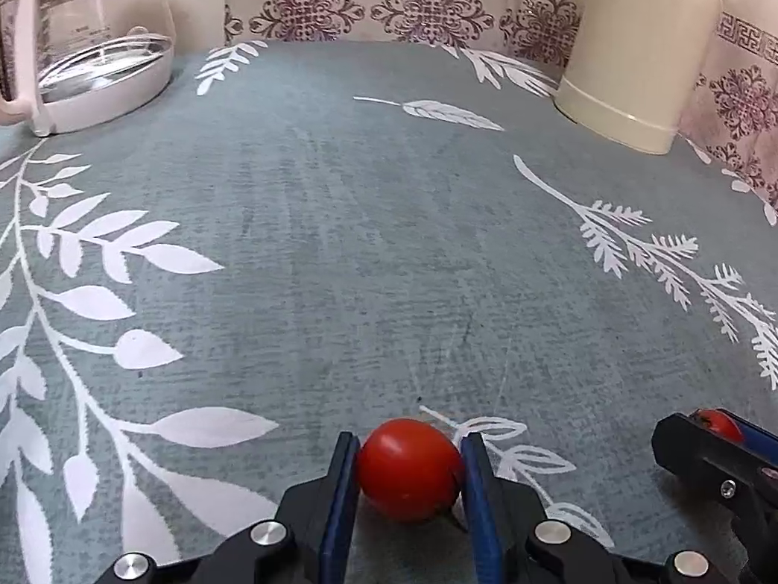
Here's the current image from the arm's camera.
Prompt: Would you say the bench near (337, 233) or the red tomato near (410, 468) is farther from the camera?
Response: bench

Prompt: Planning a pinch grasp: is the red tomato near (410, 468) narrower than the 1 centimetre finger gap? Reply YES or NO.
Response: NO.

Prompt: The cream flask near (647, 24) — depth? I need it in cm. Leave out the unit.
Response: 27.5

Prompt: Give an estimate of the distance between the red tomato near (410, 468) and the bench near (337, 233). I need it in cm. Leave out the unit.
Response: 13.1

